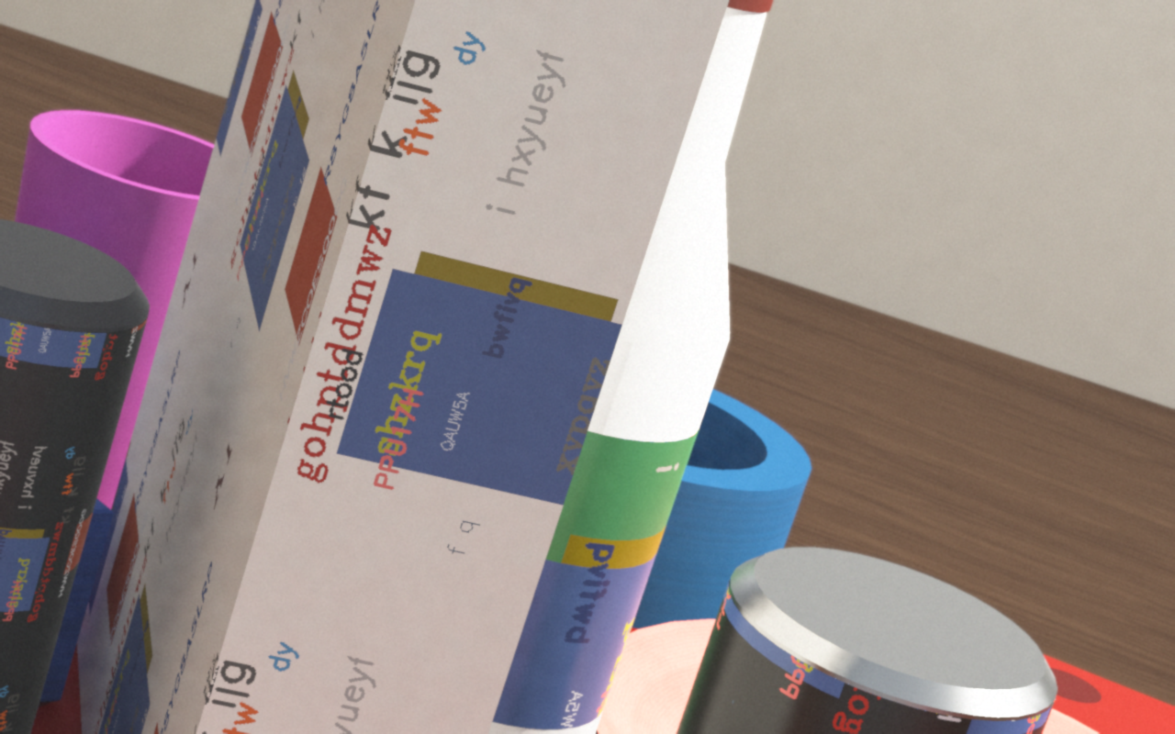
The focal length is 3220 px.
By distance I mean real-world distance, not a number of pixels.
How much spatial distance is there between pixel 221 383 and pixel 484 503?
99 millimetres

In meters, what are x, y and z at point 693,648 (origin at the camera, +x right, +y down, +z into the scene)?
(0.029, 0.078, 0.891)

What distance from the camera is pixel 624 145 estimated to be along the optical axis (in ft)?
1.93

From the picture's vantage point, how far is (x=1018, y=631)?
70.4 centimetres

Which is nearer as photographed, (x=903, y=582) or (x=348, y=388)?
(x=348, y=388)

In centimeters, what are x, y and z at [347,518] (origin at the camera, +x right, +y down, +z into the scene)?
(-4.5, 2.9, 60.6)

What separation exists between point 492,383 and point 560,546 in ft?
0.46

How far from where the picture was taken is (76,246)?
677 millimetres

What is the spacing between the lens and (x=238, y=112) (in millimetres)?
756

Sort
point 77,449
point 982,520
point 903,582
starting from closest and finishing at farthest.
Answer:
point 77,449 < point 903,582 < point 982,520

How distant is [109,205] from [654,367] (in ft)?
0.60

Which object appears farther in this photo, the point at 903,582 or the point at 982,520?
the point at 982,520

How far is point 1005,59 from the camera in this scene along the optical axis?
4.27 m

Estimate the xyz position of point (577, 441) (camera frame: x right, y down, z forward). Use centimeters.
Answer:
(-0.2, 1.4, 60.8)

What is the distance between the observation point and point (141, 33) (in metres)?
4.37

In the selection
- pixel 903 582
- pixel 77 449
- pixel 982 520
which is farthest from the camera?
pixel 982 520

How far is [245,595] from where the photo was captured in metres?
0.61

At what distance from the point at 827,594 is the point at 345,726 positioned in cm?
12.1

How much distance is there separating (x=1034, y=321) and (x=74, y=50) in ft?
4.44

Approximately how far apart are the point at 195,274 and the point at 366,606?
173mm

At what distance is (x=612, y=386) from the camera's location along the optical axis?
0.72 metres

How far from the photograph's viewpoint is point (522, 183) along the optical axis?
588 mm
